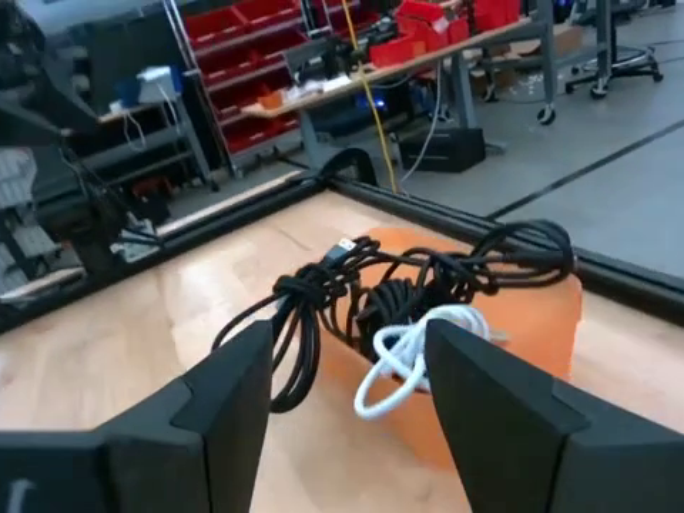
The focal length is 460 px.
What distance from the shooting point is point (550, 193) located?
8.028 feet

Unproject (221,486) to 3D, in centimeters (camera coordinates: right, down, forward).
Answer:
(-1.7, 3.3, 6.4)

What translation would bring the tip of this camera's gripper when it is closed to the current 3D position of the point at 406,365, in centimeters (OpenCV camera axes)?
(2.7, 2.9, 9.4)

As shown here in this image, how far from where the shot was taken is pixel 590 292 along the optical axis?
1.194 feet

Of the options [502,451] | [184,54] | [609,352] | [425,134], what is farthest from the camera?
[184,54]

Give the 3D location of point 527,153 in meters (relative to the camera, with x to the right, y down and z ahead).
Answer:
(1.159, -0.651, 2.998)

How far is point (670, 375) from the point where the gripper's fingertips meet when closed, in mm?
260

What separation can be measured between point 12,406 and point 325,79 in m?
2.564

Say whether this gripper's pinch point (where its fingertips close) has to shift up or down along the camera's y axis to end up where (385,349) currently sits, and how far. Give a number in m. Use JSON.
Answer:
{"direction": "down", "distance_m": 0.023}

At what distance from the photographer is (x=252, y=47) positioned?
3961 millimetres

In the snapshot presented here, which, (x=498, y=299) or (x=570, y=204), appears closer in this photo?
(x=498, y=299)

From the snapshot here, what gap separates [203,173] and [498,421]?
419.4cm

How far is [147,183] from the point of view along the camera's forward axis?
12.782 feet

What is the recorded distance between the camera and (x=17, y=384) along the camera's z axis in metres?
0.466

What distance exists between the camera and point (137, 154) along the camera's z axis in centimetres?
379.2

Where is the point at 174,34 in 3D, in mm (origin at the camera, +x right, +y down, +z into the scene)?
(-1395, -1843, 3698)

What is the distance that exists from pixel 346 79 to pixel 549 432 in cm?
277.5

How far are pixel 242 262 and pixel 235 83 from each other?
3687 millimetres

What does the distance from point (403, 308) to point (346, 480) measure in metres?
0.109

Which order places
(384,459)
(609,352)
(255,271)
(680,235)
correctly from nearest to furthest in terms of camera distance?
(384,459), (609,352), (255,271), (680,235)

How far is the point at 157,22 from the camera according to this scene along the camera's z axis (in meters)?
3.639

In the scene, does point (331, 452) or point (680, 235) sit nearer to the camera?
point (331, 452)

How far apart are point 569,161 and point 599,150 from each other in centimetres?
19.4

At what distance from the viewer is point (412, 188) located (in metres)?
3.005

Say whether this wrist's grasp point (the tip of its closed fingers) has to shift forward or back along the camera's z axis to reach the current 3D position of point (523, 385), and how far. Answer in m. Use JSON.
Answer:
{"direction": "back", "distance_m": 0.036}

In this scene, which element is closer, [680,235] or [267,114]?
[680,235]

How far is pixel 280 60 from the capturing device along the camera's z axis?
400.9 cm
